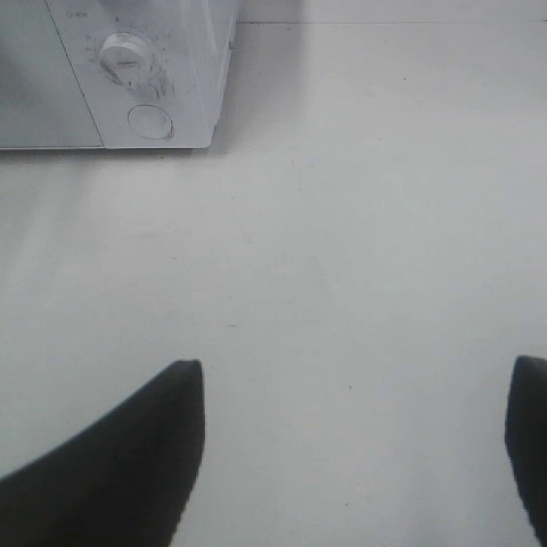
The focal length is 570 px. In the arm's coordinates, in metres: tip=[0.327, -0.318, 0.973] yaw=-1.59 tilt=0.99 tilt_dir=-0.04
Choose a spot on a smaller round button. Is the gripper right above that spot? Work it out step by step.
Smaller round button: at (149, 120)
Spot straight below the gripper: below the picture
Error right in the picture ≈ -0.159 m
Error up in the picture ≈ 0.327 m
Picture right, in the arm's axes = (cos(yaw), sin(yaw)) = (cos(-1.59), sin(-1.59)) = (-0.019, -1.000)
Picture up, in the arm's axes = (-sin(yaw), cos(yaw)) = (1.000, -0.019)
Move = error right · picture right + error up · picture up = -0.159 · (-0.019, -1.000) + 0.327 · (1.000, -0.019) = (0.330, 0.153) m
Target = tip + move = (0.327, -0.318) + (0.330, 0.153) = (0.657, -0.165) m
Length of the move = √(0.330² + 0.153²) = 0.364 m
Lined up (within 0.02 m)? 0.364 ≥ 0.02, so no
